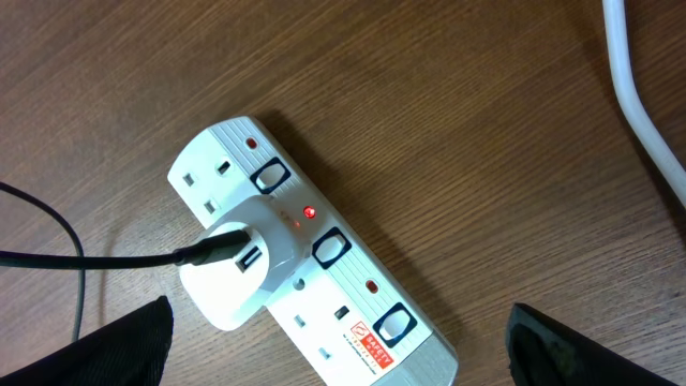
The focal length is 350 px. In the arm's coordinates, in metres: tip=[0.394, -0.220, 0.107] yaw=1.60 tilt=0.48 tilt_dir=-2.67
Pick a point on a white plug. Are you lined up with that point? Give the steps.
White plug: at (232, 284)
Where the gripper would land: (382, 250)
Offset right in the picture ≈ -0.067 m
Offset up in the picture ≈ -0.011 m
Picture right, in the arm's axes = (cos(yaw), sin(yaw)) = (cos(1.60), sin(1.60)) = (-0.029, 1.000)
Picture up, in the arm's axes = (-sin(yaw), cos(yaw)) = (-1.000, -0.029)
Move = offset right × picture right + offset up × picture up = -0.067 × (-0.029, 1.000) + (-0.011) × (-1.000, -0.029) = (0.013, -0.067) m
New position = tip + move = (0.394, -0.220) + (0.013, -0.067) = (0.407, -0.287) m
Distance to move = √(0.013² + (-0.067)²) = 0.068 m
Lined up (within 0.02 m)? 0.068 ≥ 0.02, so no
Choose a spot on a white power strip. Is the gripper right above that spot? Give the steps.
White power strip: at (370, 342)
Where the gripper would land: (382, 250)
Offset right in the picture ≈ -0.004 m
Offset up in the picture ≈ -0.046 m
Picture right, in the arm's axes = (cos(yaw), sin(yaw)) = (cos(1.60), sin(1.60)) = (-0.029, 1.000)
Picture up, in the arm's axes = (-sin(yaw), cos(yaw)) = (-1.000, -0.029)
Move = offset right × picture right + offset up × picture up = -0.004 × (-0.029, 1.000) + (-0.046) × (-1.000, -0.029) = (0.046, -0.003) m
New position = tip + move = (0.394, -0.220) + (0.046, -0.003) = (0.440, -0.223) m
Distance to move = √(0.046² + (-0.003)²) = 0.046 m
Lined up (within 0.02 m)? 0.046 ≥ 0.02, so no
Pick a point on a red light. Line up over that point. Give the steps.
Red light: at (308, 210)
Where the gripper would land: (382, 250)
Offset right in the picture ≈ -0.041 m
Offset up in the picture ≈ 0.024 m
Picture right, in the arm's axes = (cos(yaw), sin(yaw)) = (cos(1.60), sin(1.60)) = (-0.029, 1.000)
Picture up, in the arm's axes = (-sin(yaw), cos(yaw)) = (-1.000, -0.029)
Move = offset right × picture right + offset up × picture up = -0.041 × (-0.029, 1.000) + 0.024 × (-1.000, -0.029) = (-0.023, -0.042) m
New position = tip + move = (0.394, -0.220) + (-0.023, -0.042) = (0.371, -0.262) m
Distance to move = √((-0.023)² + (-0.042)²) = 0.048 m
Lined up before moving (within 0.02 m)? 0.048 ≥ 0.02, so no
